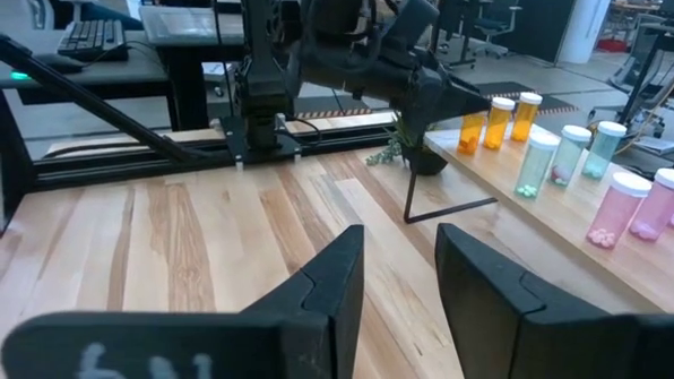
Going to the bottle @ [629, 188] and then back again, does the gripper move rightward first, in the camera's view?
yes

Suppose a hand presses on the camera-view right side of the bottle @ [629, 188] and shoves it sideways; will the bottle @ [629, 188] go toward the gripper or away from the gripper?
toward the gripper

